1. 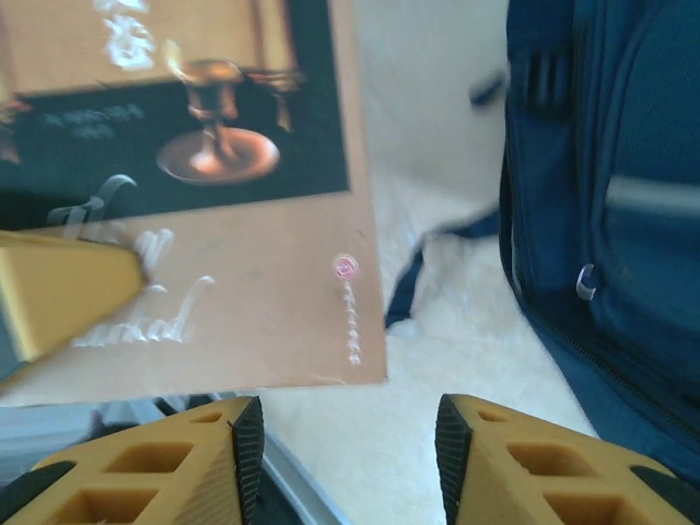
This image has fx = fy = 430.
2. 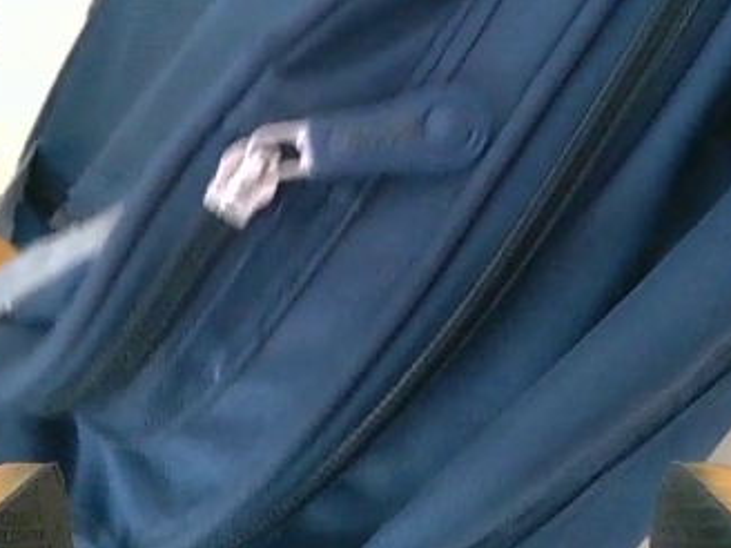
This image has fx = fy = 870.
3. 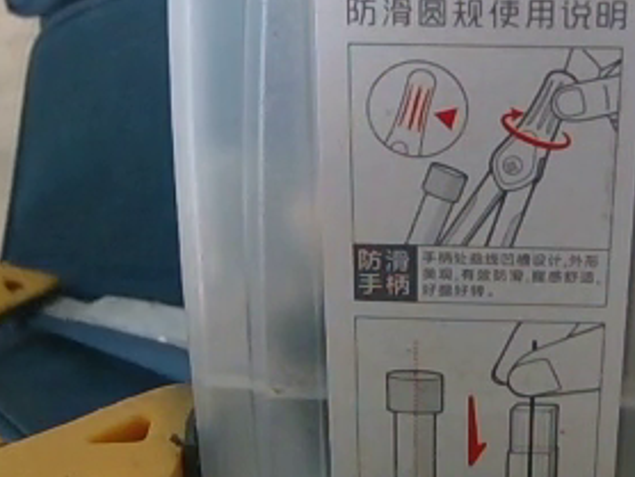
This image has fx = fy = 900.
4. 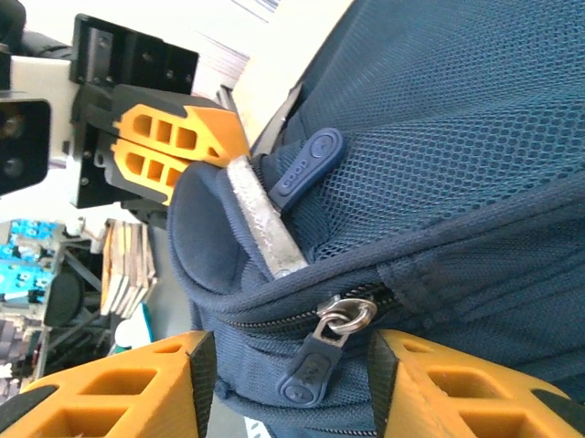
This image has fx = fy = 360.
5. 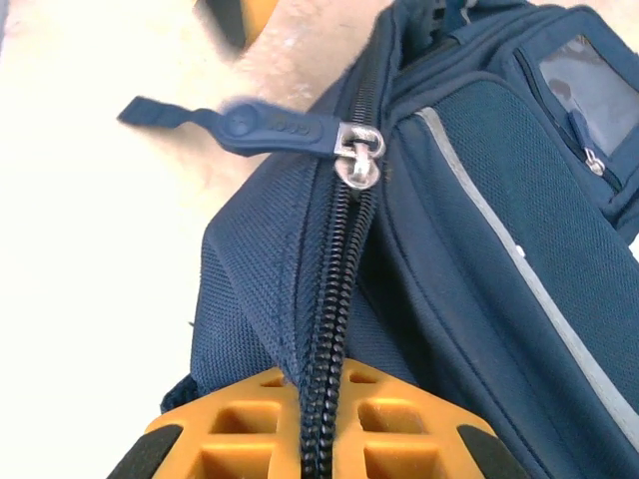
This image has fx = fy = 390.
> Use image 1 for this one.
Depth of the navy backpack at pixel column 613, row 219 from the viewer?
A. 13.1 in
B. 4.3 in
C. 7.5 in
C
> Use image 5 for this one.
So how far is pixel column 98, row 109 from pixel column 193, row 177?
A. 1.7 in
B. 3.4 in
B
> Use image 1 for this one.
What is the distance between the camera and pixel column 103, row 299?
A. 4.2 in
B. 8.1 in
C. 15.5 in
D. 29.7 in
A
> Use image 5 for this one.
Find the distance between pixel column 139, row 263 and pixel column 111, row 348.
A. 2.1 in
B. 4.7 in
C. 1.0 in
A
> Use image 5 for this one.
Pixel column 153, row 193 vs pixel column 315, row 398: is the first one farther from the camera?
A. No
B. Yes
B
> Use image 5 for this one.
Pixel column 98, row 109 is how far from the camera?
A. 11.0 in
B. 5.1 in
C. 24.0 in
A
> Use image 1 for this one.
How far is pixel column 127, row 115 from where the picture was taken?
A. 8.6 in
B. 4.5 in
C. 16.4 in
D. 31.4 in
B
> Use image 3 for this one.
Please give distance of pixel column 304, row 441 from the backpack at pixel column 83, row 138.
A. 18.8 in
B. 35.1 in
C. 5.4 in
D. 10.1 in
D
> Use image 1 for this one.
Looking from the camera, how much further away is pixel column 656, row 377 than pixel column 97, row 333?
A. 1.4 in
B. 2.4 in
B
